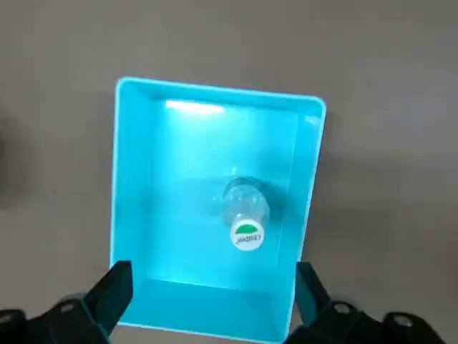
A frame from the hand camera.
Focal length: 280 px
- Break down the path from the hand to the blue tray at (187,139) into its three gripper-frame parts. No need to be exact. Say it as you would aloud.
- Sixty-two millimetres to the left, seventy-two millimetres up and two hundred seventy-six millimetres forward
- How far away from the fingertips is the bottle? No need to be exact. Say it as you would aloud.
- One hundred thirty-one millimetres
